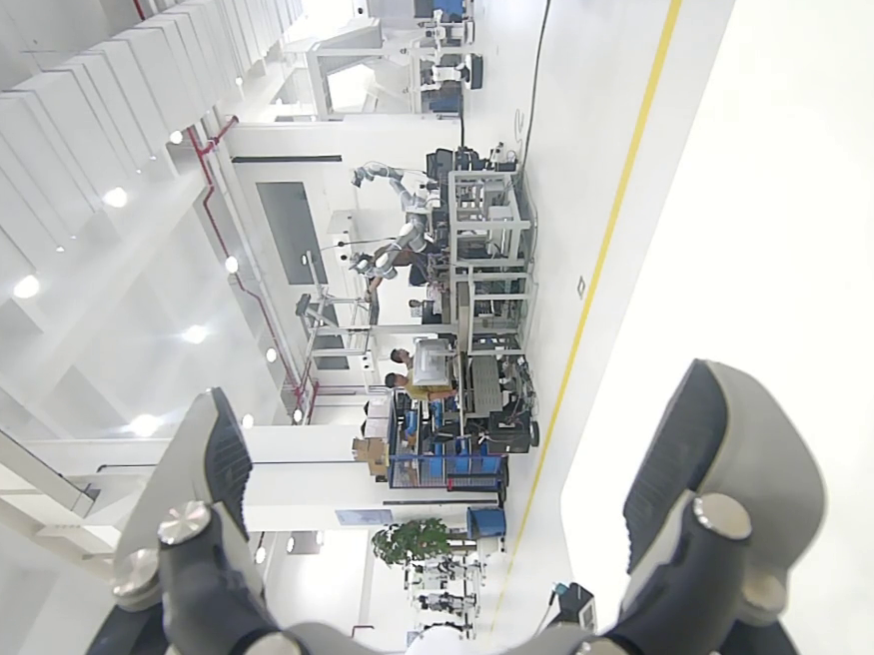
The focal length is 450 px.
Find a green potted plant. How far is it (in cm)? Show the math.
Position in the image: (410, 541)
Edges: (373, 549), (447, 534)
Size in the image = sqrt((447 - 373)^2 + (549 - 534)^2) = 76 px
Physical size ≈ 108.1 cm
Depth = focal length * physical size / size in the image = 450 * 108.1 / 76 = 640.1 cm
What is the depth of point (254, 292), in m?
6.84
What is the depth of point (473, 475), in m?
5.78
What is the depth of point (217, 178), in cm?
595.4
